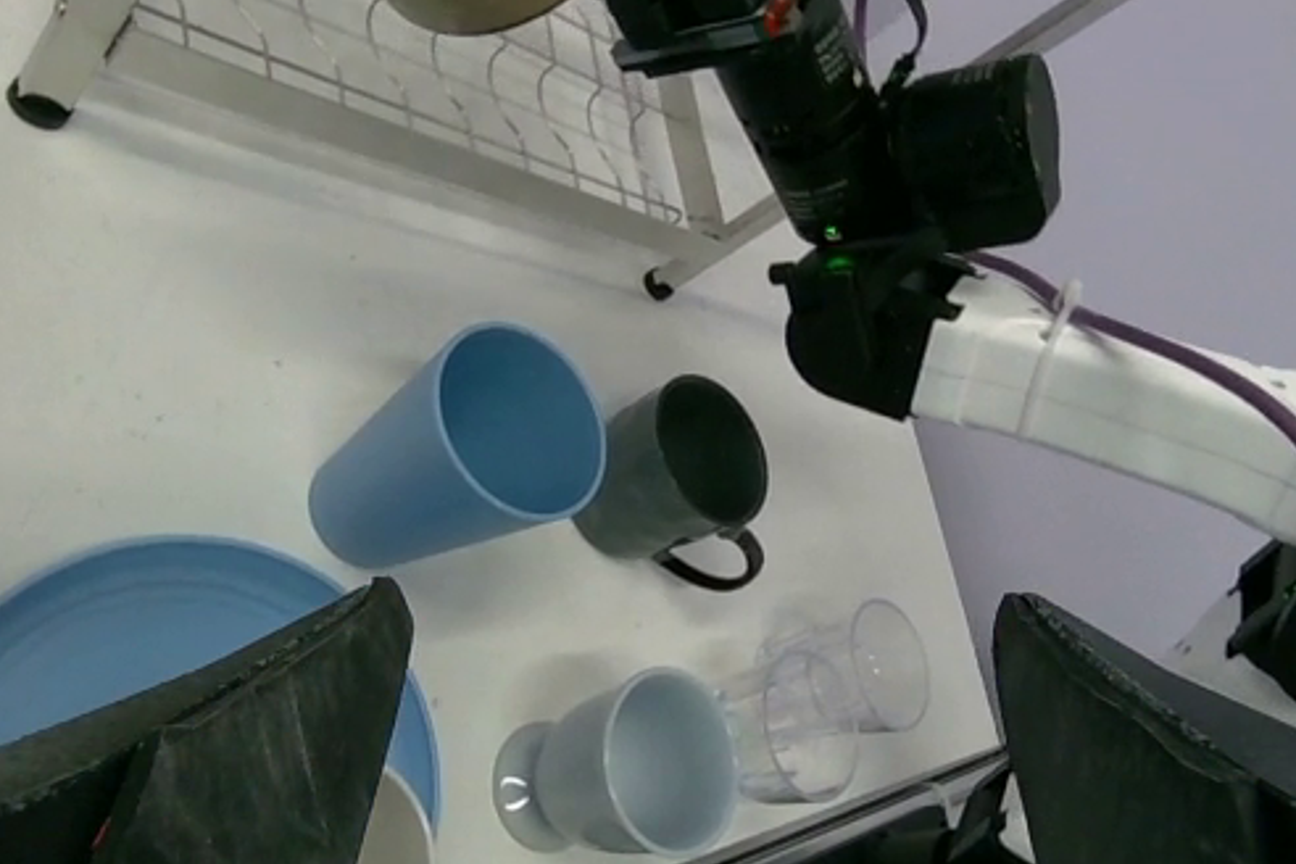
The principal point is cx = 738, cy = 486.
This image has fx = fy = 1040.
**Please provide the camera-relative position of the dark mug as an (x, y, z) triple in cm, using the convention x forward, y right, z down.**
59.1, -3.0, -1.8

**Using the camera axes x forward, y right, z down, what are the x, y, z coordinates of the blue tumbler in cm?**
49.0, -11.9, -1.9

